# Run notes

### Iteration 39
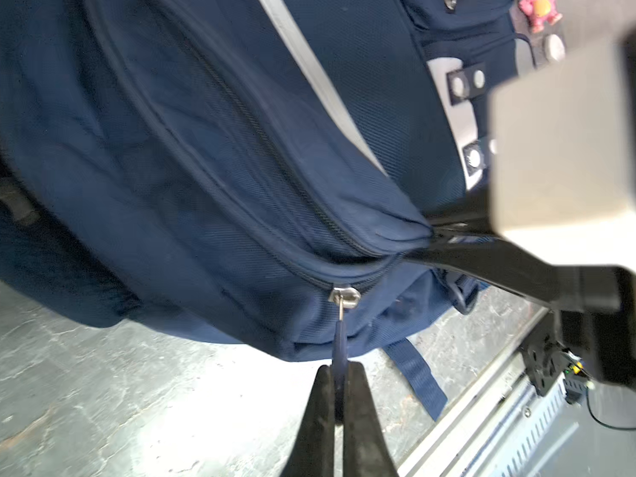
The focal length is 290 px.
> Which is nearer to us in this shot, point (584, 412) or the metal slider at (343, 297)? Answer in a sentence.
Of point (584, 412) and the metal slider at (343, 297), the lower depth value goes to the metal slider at (343, 297).
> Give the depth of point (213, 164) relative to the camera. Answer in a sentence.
The camera sees point (213, 164) at a depth of 4.5 inches.

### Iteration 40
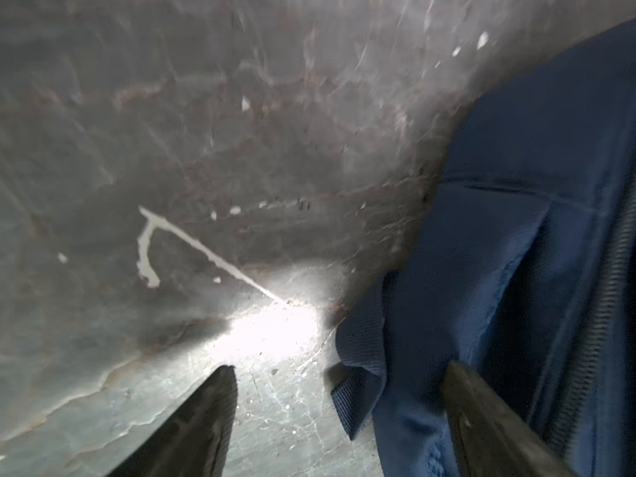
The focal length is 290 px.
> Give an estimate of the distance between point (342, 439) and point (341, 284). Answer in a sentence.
The segment joining point (342, 439) and point (341, 284) has a length of 3.2 inches.
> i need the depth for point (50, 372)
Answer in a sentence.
Point (50, 372) has a depth from the camera of 3.9 inches.
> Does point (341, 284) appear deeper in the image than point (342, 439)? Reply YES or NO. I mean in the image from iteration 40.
NO

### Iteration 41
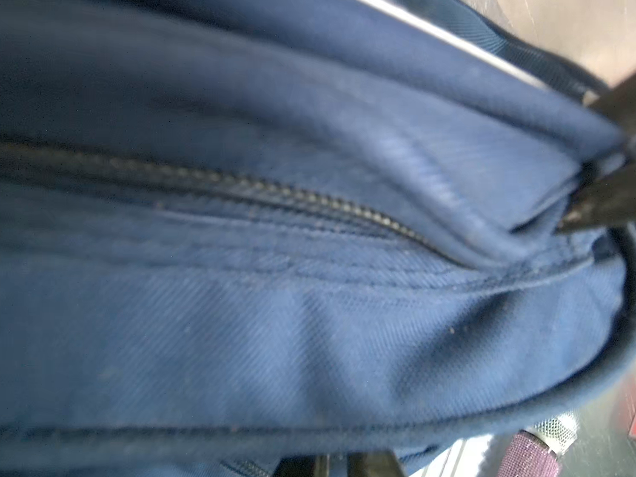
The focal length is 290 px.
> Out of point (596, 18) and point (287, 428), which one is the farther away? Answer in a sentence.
Seen from the camera, of point (596, 18) and point (287, 428) the further one is point (596, 18).
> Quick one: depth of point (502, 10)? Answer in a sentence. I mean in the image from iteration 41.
Along the camera's viewing axis, point (502, 10) is 16.5 inches out.
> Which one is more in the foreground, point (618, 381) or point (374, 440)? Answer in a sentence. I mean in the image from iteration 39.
Checking point (618, 381) against point (374, 440), the one with less depth is point (374, 440).
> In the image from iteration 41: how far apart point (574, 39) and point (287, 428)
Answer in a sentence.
distance from point (574, 39) to point (287, 428) is roughly 26.5 inches
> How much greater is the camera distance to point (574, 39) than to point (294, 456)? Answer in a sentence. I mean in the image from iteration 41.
Along the optical axis, point (574, 39) is offset behind point (294, 456) by 14.4 inches.
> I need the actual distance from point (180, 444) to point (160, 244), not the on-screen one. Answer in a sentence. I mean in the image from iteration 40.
Measured in 3D, the distance from point (180, 444) to point (160, 244) is 2.2 inches.
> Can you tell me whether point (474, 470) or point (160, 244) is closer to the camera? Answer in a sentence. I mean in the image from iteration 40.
In the depth comparison of point (474, 470) and point (160, 244), the closer one is point (474, 470).
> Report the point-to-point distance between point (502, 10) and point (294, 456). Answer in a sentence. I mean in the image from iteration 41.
Measured in 3D, the distance from point (502, 10) to point (294, 456) is 23.9 inches.
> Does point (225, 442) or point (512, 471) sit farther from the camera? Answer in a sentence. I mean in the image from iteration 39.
Between point (225, 442) and point (512, 471), the greater distance from the camera belongs to point (512, 471).
